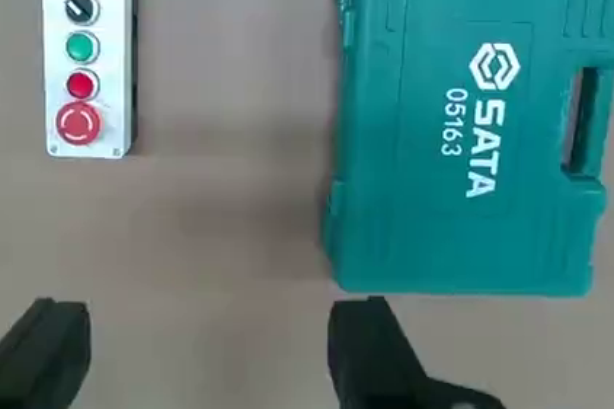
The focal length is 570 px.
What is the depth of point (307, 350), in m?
0.632
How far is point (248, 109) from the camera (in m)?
0.573
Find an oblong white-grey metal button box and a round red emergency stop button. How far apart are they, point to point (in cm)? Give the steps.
Oblong white-grey metal button box: at (57, 56), depth ≈ 49.5 cm
Round red emergency stop button: at (80, 122), depth ≈ 49.1 cm
Gap across the image ≈ 6.3 cm
Depth gap = 49.5 - 49.1 = 0.4 cm
Total distance = √(gap across the image² + depth gap²) = √(6.3² + 0.4²) = 6.3 cm
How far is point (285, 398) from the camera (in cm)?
64.5
